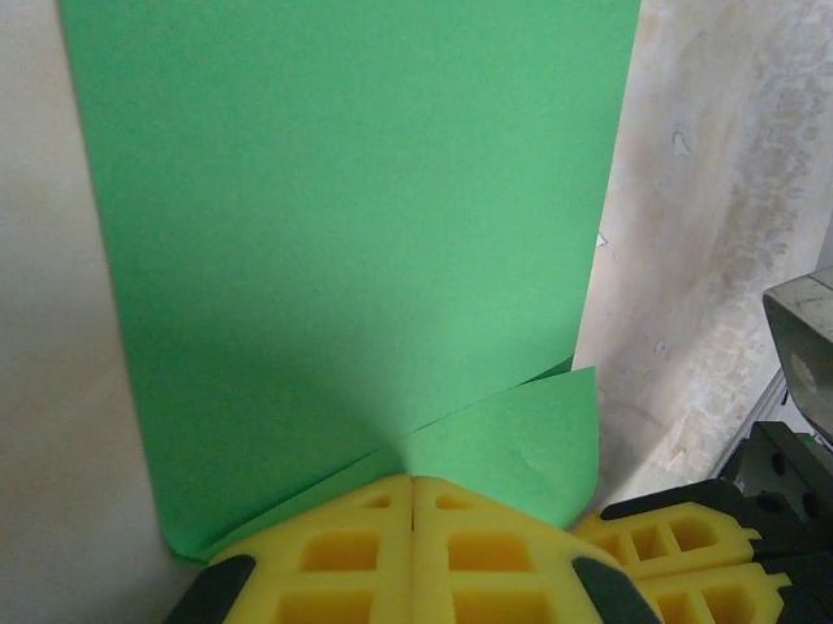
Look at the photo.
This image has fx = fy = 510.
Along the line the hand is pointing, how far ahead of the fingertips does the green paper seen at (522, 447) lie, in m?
0.023 metres from the fingertips.

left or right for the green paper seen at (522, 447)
Right!

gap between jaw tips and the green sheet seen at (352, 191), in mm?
Distance is 57 millimetres.

